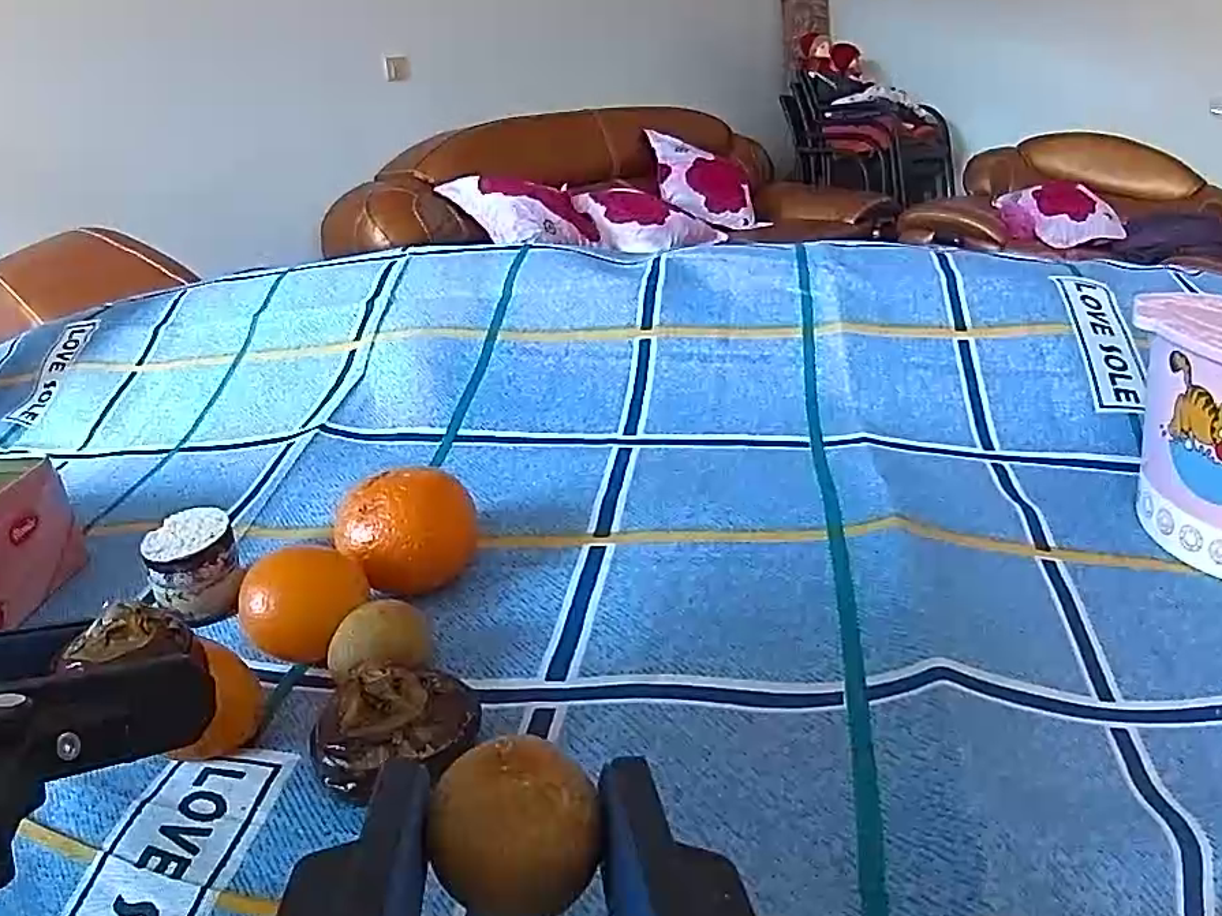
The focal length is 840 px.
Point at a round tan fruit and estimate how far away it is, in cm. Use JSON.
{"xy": [385, 632], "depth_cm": 21.7}
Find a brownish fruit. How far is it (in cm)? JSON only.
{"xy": [514, 822], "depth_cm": 10.5}
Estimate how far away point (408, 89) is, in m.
2.558
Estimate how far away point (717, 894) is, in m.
0.088
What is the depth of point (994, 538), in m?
0.247
